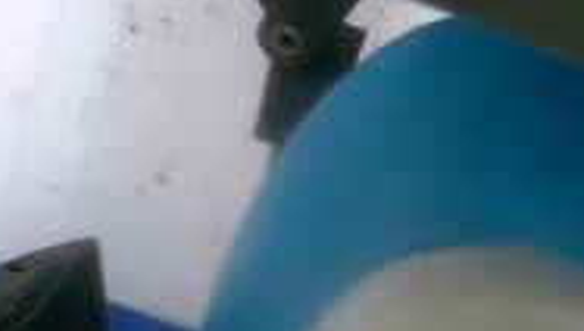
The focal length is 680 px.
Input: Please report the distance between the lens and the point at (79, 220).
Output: Around 0.372 meters.
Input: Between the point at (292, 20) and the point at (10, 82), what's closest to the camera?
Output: The point at (292, 20).
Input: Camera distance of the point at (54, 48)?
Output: Around 0.357 meters.
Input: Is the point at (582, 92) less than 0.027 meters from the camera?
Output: No.
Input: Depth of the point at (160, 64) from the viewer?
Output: Around 0.352 meters.
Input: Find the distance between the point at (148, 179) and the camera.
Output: Around 0.364 meters.
